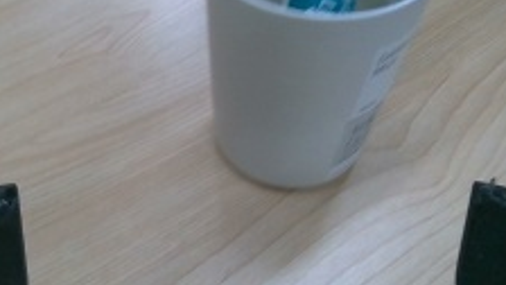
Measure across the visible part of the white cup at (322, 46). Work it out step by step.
Actual size ~ 6.5 cm
Edge pixels: (211, 46), (407, 46)
Size in pixels = 407 - 211 = 196 px
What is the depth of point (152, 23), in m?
0.289
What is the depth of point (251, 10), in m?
0.144
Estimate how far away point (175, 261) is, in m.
0.203
